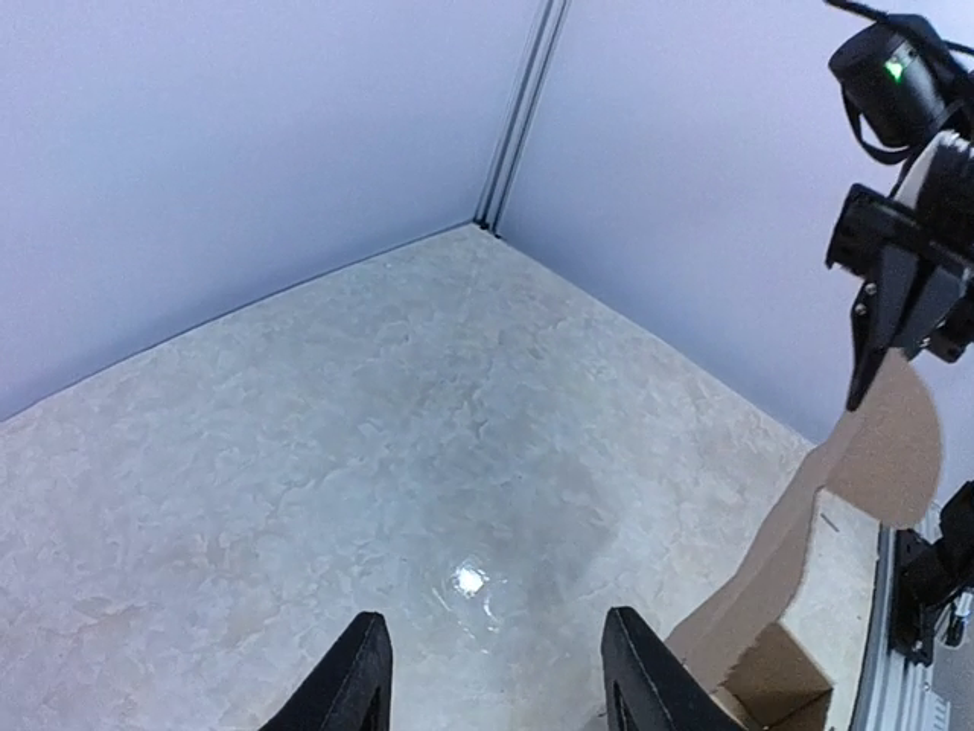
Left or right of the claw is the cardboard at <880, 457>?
right

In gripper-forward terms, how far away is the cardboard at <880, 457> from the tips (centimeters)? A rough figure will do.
6 cm

